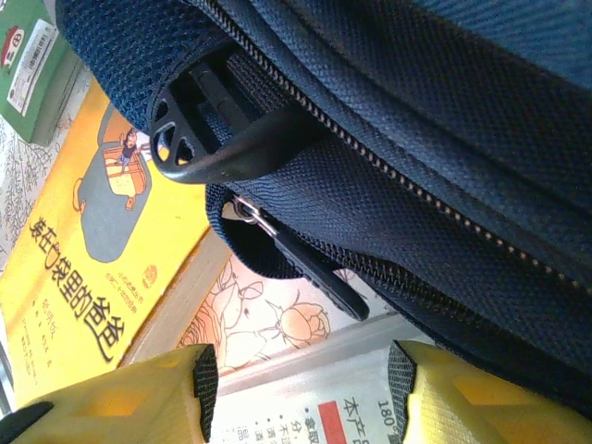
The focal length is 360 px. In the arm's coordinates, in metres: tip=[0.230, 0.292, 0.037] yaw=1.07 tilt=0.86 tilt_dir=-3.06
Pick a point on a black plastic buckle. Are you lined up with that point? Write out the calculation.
Black plastic buckle: pixel (214, 140)
Spot straight below the gripper: (339, 351)
Gap right in the image ≈ 0.000 m
Gap up in the image ≈ 0.048 m
Image right, in the arm's axes = (cos(yaw), sin(yaw)) = (cos(1.07), sin(1.07)) = (0.480, 0.877)
Image up, in the arm's axes = (-sin(yaw), cos(yaw)) = (-0.877, 0.480)
Move = gap right × image right + gap up × image up = 0.000 × (0.480, 0.877) + 0.048 × (-0.877, 0.480) = (-0.042, 0.023) m
Target = tip + move = (0.230, 0.292) + (-0.042, 0.023) = (0.188, 0.315) m
Distance to move = √((-0.042)² + 0.023²) = 0.048 m
Lined up (within 0.02 m)? 0.048 ≥ 0.02, so no
